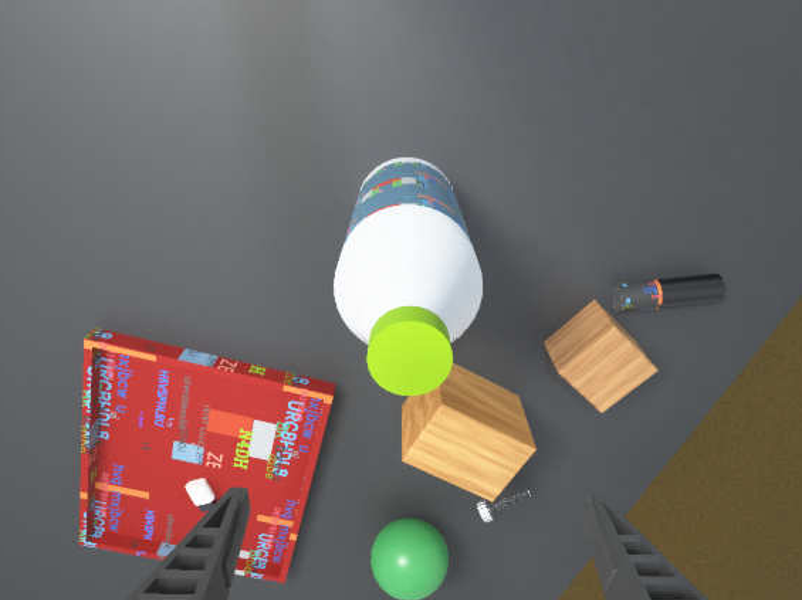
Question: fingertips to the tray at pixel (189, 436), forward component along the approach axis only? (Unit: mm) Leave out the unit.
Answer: 254

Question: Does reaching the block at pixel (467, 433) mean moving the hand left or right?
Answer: right

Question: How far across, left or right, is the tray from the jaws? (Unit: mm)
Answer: left: 175

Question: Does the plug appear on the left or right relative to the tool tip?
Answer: left

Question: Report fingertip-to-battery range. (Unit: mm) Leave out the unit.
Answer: 316

